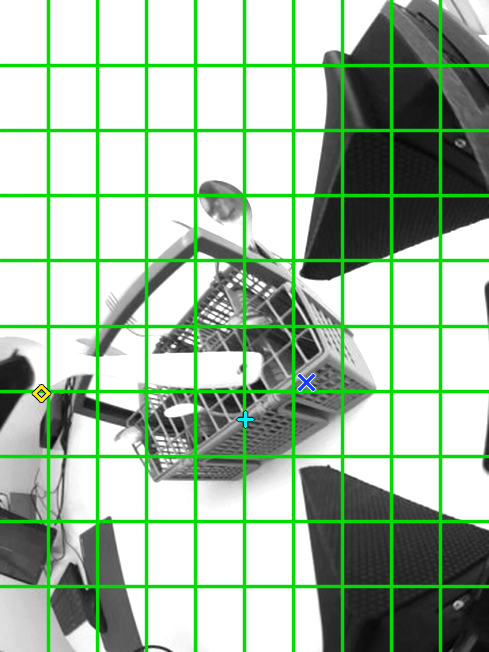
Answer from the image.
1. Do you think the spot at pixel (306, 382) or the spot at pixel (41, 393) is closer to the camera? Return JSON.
{"result": "spot at pixel (306, 382)"}
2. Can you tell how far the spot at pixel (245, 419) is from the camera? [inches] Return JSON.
{"result_in": 8.7}
